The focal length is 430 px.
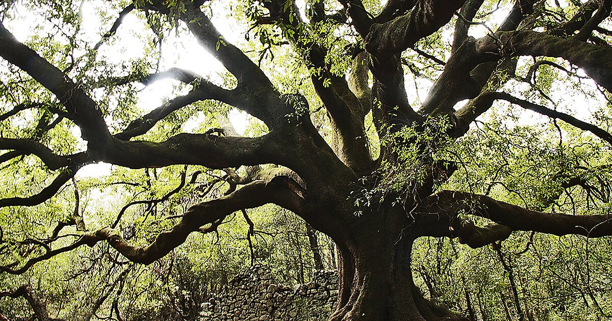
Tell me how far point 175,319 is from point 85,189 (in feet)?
11.3

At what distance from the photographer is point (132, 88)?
5238mm

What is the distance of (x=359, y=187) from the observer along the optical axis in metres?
5.48

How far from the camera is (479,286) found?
24.8 feet

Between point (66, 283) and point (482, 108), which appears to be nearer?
point (482, 108)

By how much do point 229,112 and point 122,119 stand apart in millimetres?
2170

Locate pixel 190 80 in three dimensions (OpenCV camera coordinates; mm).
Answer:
(-1624, -1122, 5980)

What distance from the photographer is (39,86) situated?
5.80m

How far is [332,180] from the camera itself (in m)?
5.55

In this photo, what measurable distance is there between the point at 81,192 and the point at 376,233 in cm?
609

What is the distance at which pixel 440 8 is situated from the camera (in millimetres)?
3381

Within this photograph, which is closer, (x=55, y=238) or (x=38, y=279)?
(x=55, y=238)

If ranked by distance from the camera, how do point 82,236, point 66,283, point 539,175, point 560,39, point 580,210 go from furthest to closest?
point 66,283, point 580,210, point 82,236, point 539,175, point 560,39

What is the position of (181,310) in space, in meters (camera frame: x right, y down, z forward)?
(-2.81, 3.40, 9.62)

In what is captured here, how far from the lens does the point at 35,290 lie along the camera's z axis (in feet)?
33.7

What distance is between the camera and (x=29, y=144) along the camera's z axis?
15.5 ft

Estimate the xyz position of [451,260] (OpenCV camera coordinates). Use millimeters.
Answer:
(2818, 1929, 8234)

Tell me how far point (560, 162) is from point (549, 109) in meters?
0.88

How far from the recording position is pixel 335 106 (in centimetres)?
604

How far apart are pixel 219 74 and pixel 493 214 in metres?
5.16

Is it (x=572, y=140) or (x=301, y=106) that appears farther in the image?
(x=572, y=140)

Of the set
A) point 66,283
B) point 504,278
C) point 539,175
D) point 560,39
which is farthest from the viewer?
point 66,283

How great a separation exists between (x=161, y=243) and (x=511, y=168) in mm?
4544
